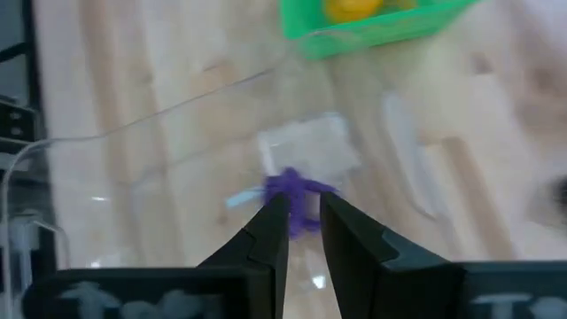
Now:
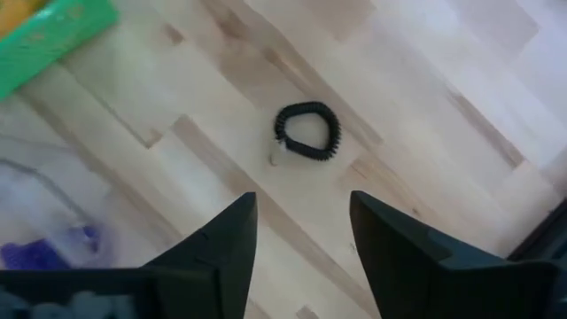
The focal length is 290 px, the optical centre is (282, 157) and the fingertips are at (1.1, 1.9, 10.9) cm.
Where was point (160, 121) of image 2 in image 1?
[434, 131]
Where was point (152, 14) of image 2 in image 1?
[470, 41]
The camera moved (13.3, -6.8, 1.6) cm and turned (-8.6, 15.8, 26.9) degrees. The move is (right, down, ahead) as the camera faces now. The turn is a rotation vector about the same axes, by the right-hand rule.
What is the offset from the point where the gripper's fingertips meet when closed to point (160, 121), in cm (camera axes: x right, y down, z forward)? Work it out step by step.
In image 1: (434, 131)
Lens distortion: small
With the camera's turn undone = (434, 131) rotated by (8.6, -15.8, -26.9) degrees = (314, 46)
Disparity in x = 314 - 160 = 154 px
Pixels from centre = 314 - 282 = 32 px
Depth = (focal length * move right - pixels from centre * move ahead) / disparity = (290 * 13.3 - 32 * 1.6) / 154 = (3857 - 51.2) / 154 = 3805.8 / 154 = 24.7 cm
Right of the camera = (x - centre x) * depth / focal length = (160 - 282) * 24.7 / 290 = -10.4 cm
Down from the camera = (y - centre y) * depth / focal length = (121 - 157) * 24.7 / 290 = -3.1 cm
Offset = (right, down, depth) - fingertips = (-10.4, -3.1, 24.7) - (1.1, 1.9, 10.9) = (-11.5, -5.0, 13.8) cm
Between the fingers? no
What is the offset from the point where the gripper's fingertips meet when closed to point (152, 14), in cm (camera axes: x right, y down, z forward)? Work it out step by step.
In image 1: (470, 41)
Lens distortion: small
With the camera's turn undone = (470, 41) rotated by (8.6, -15.8, -26.9) degrees = (307, -52)
Disparity in x = 307 - 152 = 155 px
Pixels from centre = 307 - 282 = 25 px
Depth = (focal length * move right - pixels from centre * move ahead) / disparity = (290 * 13.3 - 25 * 1.6) / 155 = (3857 - 40) / 155 = 3817 / 155 = 24.6 cm
Right of the camera ≈ -11.1 cm
Down from the camera ≈ -12.3 cm
Offset = (right, down, depth) - fingertips = (-11.1, -12.3, 24.6) - (1.1, 1.9, 10.9) = (-12.2, -14.2, 13.7) cm
Between the fingers? no
